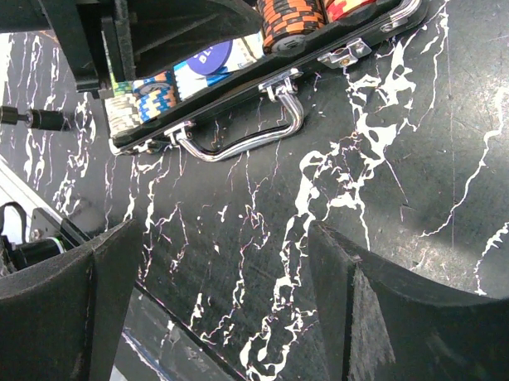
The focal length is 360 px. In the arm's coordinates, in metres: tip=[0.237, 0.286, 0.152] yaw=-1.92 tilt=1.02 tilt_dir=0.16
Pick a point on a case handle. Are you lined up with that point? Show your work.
Case handle: at (280, 89)
Going straight down, the gripper lands at: (347, 204)
Gap right in the picture ≈ -0.034 m
Gap up in the picture ≈ 0.081 m
Picture right, in the arm's axes = (cos(yaw), sin(yaw)) = (cos(-1.92), sin(-1.92)) = (-0.342, -0.940)
Picture up, in the arm's axes = (-sin(yaw), cos(yaw)) = (0.940, -0.342)
Move = gap right × picture right + gap up × picture up = -0.034 × (-0.342, -0.940) + 0.081 × (0.940, -0.342) = (0.088, 0.004) m
New position = tip + move = (0.237, 0.286) + (0.088, 0.004) = (0.325, 0.290) m
Length of the move = √(0.088² + 0.004²) = 0.088 m
Lined up (within 0.02 m)? 0.088 ≥ 0.02, so no
